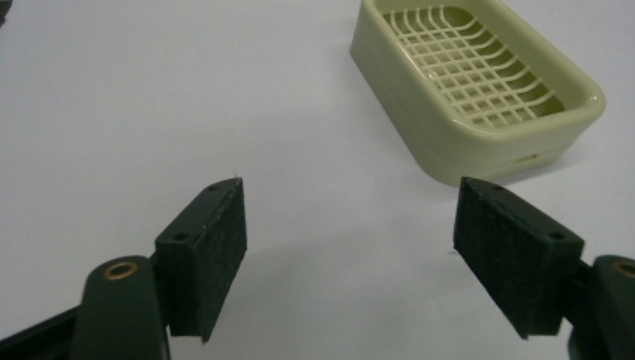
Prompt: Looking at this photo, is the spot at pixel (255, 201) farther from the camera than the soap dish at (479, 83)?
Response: nope

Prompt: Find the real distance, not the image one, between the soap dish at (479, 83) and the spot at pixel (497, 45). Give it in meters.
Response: It's about 0.036 meters.

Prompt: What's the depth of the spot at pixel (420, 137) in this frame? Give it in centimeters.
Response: The camera is 15.5 centimeters from the spot at pixel (420, 137).

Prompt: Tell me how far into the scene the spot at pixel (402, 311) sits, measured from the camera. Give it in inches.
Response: Its depth is about 4.8 inches.

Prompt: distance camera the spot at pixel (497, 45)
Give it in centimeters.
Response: Depth: 18.7 centimeters.

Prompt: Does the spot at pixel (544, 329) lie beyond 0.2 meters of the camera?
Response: nope

